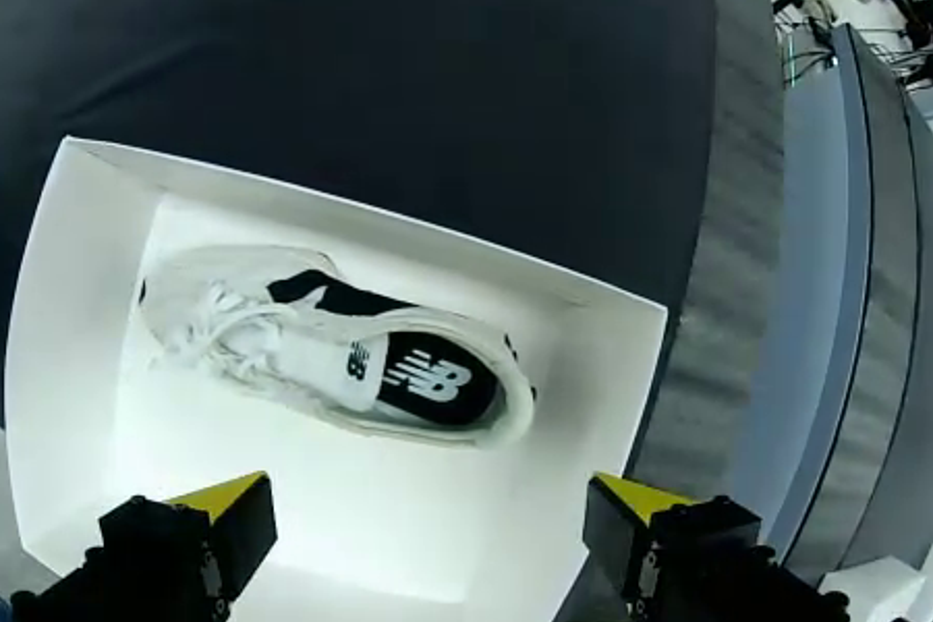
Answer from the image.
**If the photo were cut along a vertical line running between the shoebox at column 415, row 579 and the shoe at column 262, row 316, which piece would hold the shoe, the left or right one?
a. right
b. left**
b.

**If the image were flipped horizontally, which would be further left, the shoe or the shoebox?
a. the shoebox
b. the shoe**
a.

